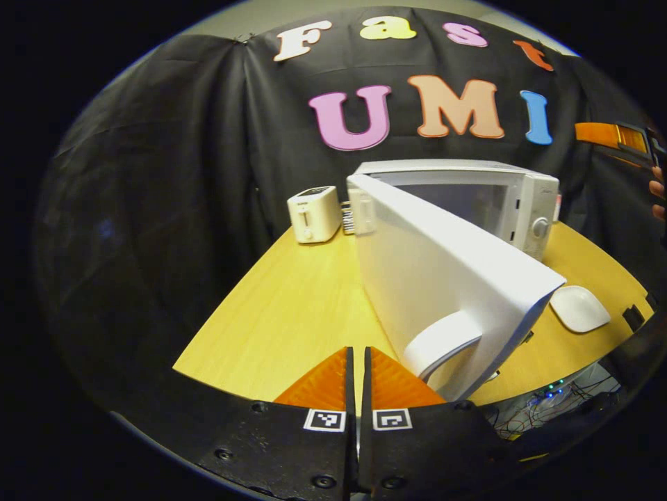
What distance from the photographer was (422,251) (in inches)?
5.56

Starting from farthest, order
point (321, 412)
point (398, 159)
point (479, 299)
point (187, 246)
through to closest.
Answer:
1. point (398, 159)
2. point (187, 246)
3. point (479, 299)
4. point (321, 412)

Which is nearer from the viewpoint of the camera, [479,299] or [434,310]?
[479,299]

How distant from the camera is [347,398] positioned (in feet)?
0.263

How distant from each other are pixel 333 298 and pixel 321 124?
0.730 meters

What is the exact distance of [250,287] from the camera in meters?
0.514

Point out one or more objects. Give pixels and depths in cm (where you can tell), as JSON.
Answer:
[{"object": "white toaster", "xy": [314, 213], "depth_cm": 63.2}, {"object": "white plate", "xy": [579, 308]}, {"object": "white microwave", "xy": [530, 202], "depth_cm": 27.6}]

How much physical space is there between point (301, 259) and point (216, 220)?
1.284 feet

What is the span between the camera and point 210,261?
68.9 cm

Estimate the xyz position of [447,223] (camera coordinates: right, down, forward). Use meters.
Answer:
(0.074, -0.021, 0.130)

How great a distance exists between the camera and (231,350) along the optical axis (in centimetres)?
32.5

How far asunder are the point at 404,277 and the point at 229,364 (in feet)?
1.049

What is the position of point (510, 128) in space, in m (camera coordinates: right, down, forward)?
(0.637, -0.532, 0.507)

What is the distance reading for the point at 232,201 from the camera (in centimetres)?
80.8

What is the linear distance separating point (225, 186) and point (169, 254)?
1.264 ft

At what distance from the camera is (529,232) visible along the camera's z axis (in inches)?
11.88

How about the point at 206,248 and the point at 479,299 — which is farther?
the point at 206,248

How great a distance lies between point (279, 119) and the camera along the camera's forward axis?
2.460 feet
